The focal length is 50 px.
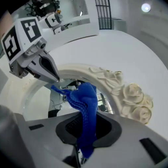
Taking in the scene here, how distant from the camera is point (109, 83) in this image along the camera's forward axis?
113 mm

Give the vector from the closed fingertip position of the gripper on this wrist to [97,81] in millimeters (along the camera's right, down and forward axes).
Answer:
(31, -64, 35)

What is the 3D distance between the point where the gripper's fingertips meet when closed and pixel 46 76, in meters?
0.132

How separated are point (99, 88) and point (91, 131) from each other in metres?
0.115

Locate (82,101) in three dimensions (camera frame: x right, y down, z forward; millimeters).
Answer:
(-3, 34, 91)

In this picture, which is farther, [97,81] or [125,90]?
[97,81]

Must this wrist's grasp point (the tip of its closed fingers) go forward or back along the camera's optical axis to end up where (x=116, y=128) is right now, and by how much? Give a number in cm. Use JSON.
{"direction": "back", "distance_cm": 7.1}

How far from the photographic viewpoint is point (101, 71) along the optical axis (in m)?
0.140

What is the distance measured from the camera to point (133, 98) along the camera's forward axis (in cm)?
6.6

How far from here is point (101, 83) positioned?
0.129 meters

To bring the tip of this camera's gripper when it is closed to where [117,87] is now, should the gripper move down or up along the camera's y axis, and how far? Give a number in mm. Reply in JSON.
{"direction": "up", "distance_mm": 48}

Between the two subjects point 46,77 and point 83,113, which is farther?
point 46,77

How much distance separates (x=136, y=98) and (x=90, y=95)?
92mm

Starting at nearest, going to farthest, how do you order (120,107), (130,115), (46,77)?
1. (130,115)
2. (120,107)
3. (46,77)

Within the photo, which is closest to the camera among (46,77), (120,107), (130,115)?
(130,115)

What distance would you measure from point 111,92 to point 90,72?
0.294 feet

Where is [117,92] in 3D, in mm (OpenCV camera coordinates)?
(76, 19, 98)

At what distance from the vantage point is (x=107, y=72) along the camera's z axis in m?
0.123

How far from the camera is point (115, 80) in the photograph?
0.107 metres

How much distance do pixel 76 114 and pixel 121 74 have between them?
13.2 centimetres

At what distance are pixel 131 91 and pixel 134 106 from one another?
0.105 feet

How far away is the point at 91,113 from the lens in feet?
0.252

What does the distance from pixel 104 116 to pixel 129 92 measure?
70 millimetres

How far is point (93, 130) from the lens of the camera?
66 mm

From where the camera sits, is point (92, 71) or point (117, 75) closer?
point (117, 75)

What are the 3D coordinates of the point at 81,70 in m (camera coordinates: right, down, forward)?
(-0.009, -0.048, 0.177)

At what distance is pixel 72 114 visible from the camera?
0.085 m
